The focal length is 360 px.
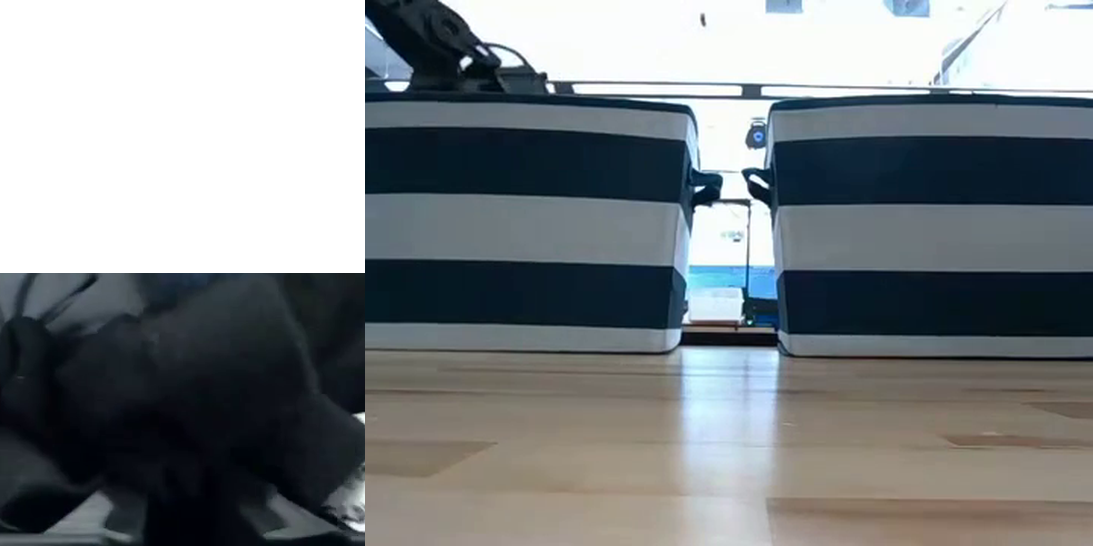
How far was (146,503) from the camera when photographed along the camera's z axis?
7.0cm

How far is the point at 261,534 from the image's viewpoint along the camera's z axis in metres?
0.06

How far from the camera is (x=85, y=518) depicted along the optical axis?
62 mm

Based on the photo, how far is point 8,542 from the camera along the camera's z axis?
0.109 ft

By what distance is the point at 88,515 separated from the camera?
64mm

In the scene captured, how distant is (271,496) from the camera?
0.07 metres

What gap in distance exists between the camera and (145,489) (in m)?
0.08

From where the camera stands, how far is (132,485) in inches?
3.02

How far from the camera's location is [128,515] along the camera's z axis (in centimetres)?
6.4
